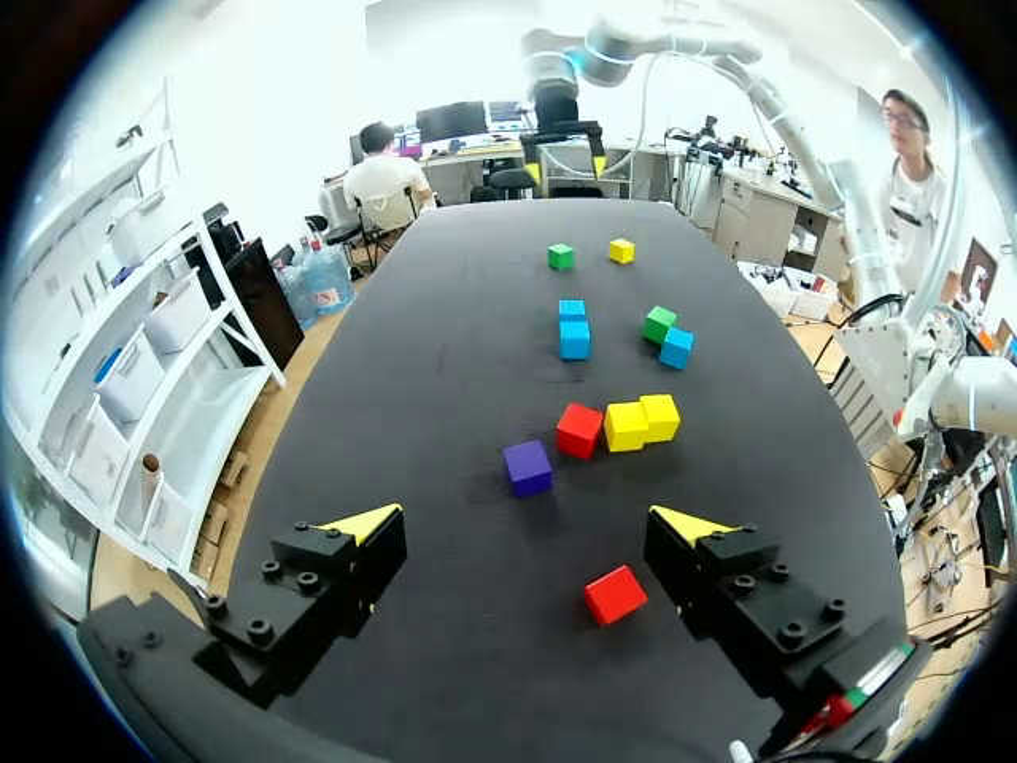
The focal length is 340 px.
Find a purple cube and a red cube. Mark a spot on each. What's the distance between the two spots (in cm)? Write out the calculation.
Purple cube: pixel (528, 464), depth ≈ 24.6 cm
Red cube: pixel (580, 422), depth ≈ 27.0 cm
Difference in the image plane ≈ 5.2 cm
Depth difference = 27.0 − 24.6 = 2.4 cm
Distance = √(difference in the image plane² + depth difference²) = √(5.2² + 2.4²) = 5.7 cm
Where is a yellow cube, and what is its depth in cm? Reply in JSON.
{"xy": [661, 414], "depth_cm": 27.0}
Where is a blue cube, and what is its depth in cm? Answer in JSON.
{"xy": [676, 348], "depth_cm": 33.0}
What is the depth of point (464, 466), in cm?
28.0
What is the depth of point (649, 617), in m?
0.183
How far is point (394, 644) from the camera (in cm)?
17.5
